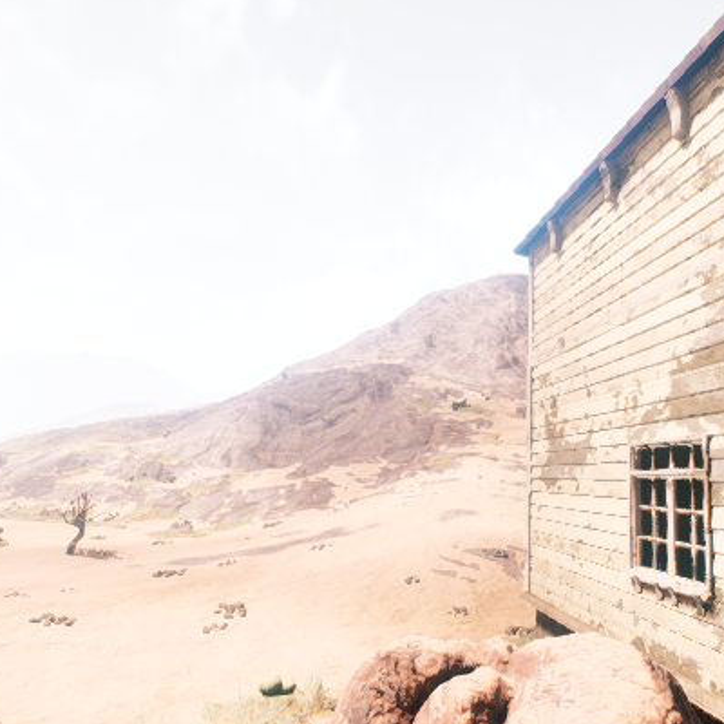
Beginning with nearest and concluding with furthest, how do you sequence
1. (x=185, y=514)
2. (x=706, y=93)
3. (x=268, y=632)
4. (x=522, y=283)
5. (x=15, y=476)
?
(x=706, y=93), (x=268, y=632), (x=185, y=514), (x=15, y=476), (x=522, y=283)

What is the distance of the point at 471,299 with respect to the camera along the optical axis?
2131 inches

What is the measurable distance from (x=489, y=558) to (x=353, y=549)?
3.73m

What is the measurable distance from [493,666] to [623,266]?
512cm

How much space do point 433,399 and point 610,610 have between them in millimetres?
28774

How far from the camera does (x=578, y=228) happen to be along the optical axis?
8.68 meters

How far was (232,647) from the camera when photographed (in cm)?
932

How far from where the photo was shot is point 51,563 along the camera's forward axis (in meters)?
15.8

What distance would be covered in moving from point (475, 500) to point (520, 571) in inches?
198

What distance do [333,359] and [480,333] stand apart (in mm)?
14180

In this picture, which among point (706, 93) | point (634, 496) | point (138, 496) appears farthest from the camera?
point (138, 496)

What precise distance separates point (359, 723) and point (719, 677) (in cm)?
332

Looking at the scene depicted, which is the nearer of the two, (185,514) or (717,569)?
(717,569)

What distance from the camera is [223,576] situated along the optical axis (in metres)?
14.0

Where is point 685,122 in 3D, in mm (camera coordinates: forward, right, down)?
(6100, 3436, -2525)

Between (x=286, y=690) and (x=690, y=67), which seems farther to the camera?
(x=286, y=690)

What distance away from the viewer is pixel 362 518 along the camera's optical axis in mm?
19600

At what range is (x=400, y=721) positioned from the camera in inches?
156

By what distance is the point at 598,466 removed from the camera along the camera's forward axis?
7405 mm

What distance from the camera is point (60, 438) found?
181ft

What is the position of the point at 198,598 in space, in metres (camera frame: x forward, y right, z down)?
(12.15, -3.42, 5.01)

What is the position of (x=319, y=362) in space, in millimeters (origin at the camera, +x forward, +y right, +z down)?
(55343, -3879, 233)
